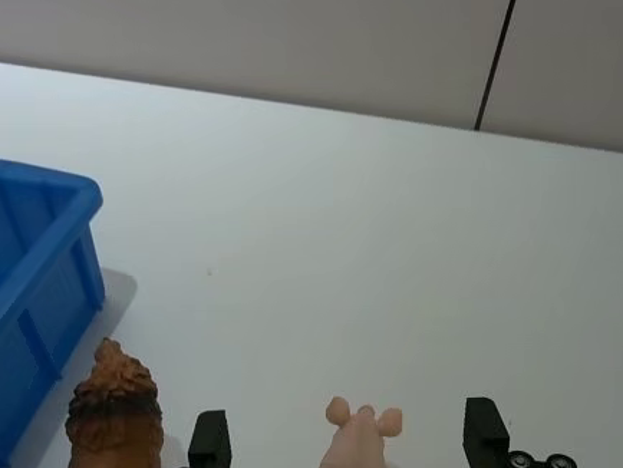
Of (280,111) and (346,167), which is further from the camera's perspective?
(280,111)

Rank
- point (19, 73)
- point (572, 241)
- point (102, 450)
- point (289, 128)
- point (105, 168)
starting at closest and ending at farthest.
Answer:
1. point (102, 450)
2. point (572, 241)
3. point (105, 168)
4. point (289, 128)
5. point (19, 73)

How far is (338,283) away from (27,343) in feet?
0.561

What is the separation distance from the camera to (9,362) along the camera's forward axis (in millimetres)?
232

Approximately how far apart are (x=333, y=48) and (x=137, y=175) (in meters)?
0.191

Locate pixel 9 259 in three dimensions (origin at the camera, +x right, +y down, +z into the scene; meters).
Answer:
(-0.168, 0.014, 0.318)

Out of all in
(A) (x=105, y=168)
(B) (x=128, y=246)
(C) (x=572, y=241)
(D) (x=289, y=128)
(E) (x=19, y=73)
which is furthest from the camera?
(E) (x=19, y=73)

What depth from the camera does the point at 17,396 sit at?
24.3 centimetres

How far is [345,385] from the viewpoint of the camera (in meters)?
0.288

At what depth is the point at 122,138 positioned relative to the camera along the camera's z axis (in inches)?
17.47

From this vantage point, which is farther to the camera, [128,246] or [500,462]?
[128,246]

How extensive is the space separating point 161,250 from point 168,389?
0.340 feet

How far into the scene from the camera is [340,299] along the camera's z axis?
0.334 meters

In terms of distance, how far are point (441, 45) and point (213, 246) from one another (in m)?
0.247

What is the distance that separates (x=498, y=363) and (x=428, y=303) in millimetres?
54

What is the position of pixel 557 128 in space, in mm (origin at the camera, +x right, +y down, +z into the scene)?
(210, -90, 482)

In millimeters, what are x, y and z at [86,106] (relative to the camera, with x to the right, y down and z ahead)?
(-183, -103, 474)

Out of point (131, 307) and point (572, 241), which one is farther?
point (572, 241)

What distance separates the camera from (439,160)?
44.9 centimetres

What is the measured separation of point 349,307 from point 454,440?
0.317ft

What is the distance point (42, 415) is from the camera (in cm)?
26.0

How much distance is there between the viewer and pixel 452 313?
12.99 inches

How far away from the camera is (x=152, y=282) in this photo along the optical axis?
1.098ft
